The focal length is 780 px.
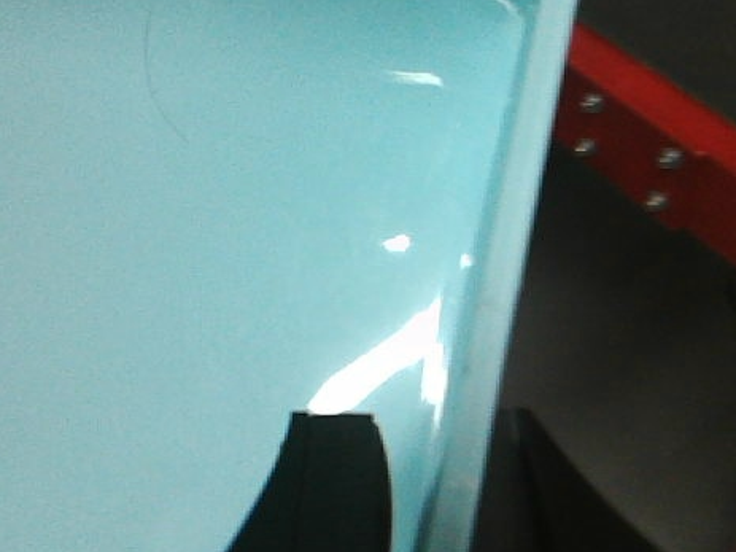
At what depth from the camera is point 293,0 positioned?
20.9cm

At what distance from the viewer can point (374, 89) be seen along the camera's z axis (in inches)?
8.02

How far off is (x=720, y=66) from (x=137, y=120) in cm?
51.6

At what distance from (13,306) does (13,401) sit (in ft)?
0.08

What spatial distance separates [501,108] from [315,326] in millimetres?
73

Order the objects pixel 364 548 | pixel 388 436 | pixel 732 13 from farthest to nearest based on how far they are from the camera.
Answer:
1. pixel 732 13
2. pixel 388 436
3. pixel 364 548

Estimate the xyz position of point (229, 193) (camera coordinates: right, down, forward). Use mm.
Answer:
(-35, -21, 200)

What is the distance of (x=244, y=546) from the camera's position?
8.0 cm

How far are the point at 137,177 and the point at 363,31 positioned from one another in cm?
7.0

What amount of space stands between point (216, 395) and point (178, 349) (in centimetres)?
1.5

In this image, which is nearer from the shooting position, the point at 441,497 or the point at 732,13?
the point at 441,497

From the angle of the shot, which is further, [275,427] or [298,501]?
[275,427]

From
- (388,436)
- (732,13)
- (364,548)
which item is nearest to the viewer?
(364,548)

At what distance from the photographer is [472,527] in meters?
0.09

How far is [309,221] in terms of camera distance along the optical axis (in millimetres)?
197

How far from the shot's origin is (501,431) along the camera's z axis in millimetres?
102

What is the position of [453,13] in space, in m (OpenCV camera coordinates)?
(0.023, -0.070, 0.208)

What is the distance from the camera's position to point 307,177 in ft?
0.65

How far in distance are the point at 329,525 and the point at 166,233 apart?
5.19 inches

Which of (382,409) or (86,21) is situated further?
(86,21)

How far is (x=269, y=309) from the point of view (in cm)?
19.3

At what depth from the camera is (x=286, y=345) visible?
7.50 inches

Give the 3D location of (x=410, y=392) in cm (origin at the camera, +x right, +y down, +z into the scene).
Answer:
(1.0, 2.7, 18.3)
